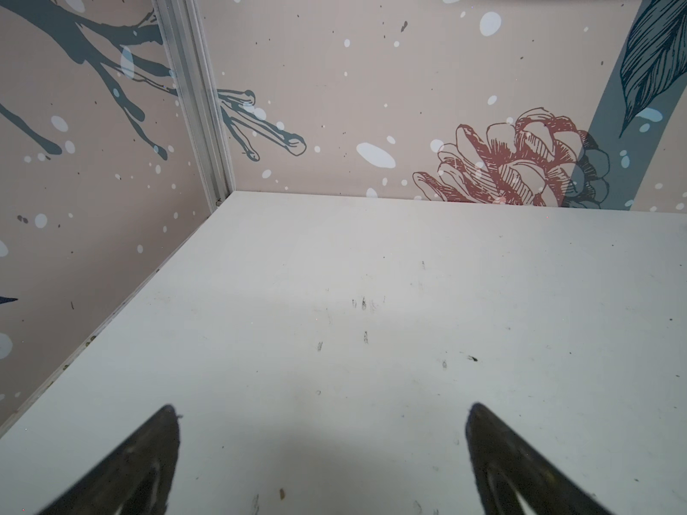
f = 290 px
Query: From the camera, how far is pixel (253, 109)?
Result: 44 centimetres
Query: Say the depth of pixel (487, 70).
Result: 39 centimetres
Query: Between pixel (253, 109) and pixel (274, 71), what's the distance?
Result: 6 centimetres
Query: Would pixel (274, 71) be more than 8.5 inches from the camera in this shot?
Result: yes
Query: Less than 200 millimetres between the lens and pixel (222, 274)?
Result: no
